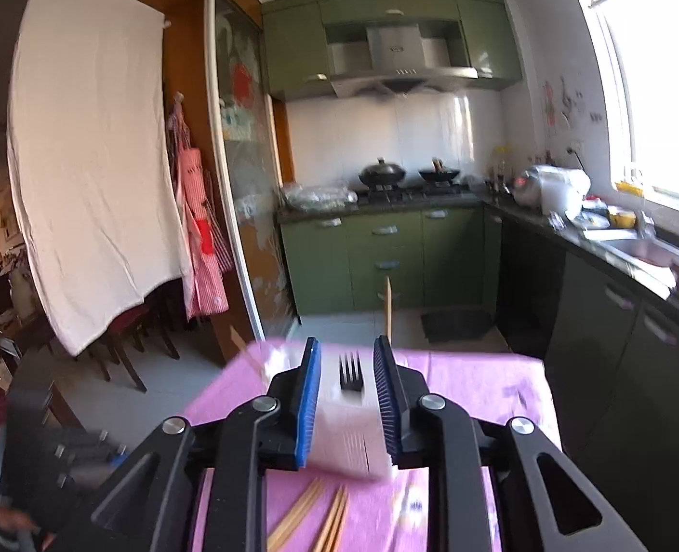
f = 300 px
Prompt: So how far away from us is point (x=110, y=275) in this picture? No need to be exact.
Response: About 3 feet

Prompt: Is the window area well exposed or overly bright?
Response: Overly bright

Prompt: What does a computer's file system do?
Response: It organizes how files are stored on a drive and found again later.

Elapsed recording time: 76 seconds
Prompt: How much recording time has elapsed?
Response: 76 seconds

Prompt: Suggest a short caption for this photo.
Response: Robot gripper at a kitchen table

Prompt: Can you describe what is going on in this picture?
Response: A black gripper reaches over a pink-covered table with a dark fork and wooden chopsticks, in a kitchen with green cabinets and a stove at the back.

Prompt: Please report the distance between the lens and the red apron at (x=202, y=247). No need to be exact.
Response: About 4 feet

